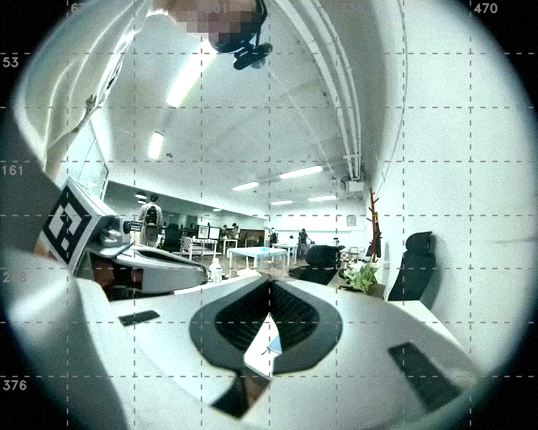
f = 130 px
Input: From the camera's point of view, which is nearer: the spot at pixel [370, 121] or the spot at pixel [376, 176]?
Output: The spot at pixel [370, 121].
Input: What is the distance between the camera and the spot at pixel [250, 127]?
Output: Depth: 2.68 metres.
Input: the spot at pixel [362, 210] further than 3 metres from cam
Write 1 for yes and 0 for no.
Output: 1
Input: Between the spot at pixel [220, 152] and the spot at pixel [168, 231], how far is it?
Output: ~2.79 metres
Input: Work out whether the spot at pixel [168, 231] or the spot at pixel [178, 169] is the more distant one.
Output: It would be the spot at pixel [178, 169].
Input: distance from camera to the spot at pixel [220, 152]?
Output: Looks like 3.50 metres.
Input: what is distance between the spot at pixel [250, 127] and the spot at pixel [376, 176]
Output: Just about 3.12 metres.
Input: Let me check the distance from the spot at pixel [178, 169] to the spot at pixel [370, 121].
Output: About 5.23 metres apart.
